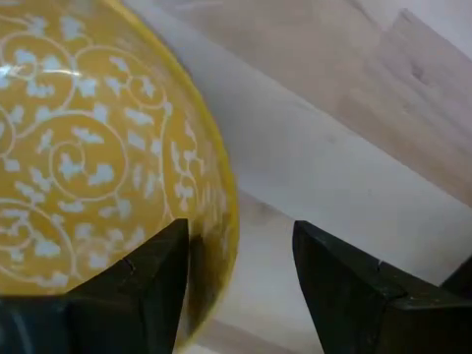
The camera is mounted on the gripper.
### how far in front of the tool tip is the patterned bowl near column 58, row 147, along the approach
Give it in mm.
16 mm

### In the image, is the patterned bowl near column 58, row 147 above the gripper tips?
Yes

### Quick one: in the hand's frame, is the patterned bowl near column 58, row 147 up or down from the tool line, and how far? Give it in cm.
Up: 2.6 cm

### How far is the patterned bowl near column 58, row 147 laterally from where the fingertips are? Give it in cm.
Left: 6.7 cm

